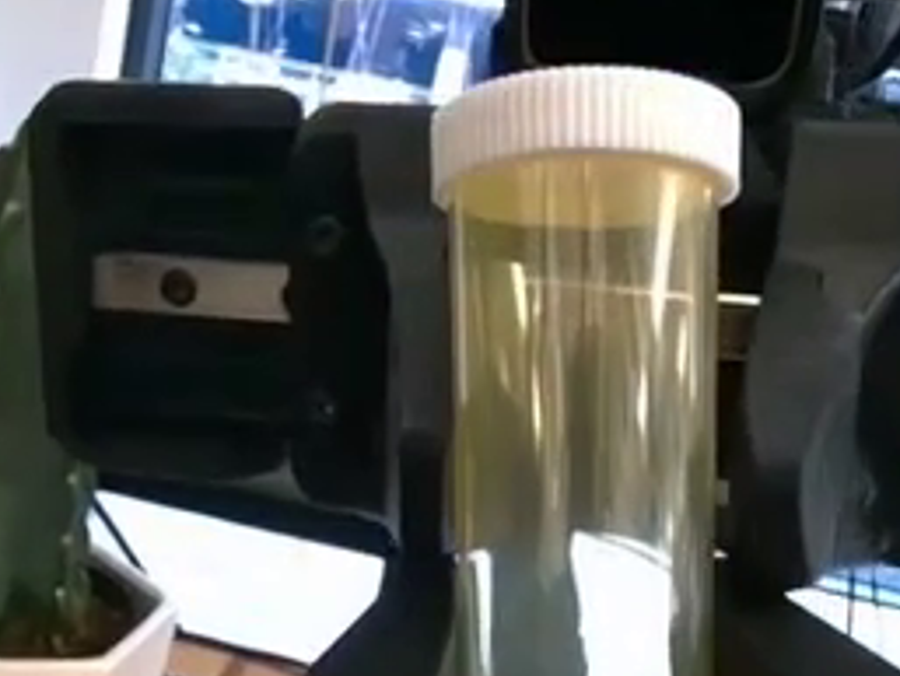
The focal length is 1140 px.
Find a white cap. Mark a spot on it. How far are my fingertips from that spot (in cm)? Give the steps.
Where the fingertips would meet: pixel (580, 607), depth ≈ 10.9 cm
White cap: pixel (562, 110), depth ≈ 9.3 cm
Ahead = object depth - fingertip depth = 9.3 - 10.9 = -1.6 cm
Right of the fingertips ≈ -0.3 cm
Down from the fingertips ≈ -4.3 cm
Total distance = √(ahead² + right² + down²) = √((-1.6)² + (-0.3)² + (-4.3)²) = 4.6 cm
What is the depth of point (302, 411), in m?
0.18
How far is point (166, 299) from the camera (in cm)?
19.4
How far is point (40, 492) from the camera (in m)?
0.47
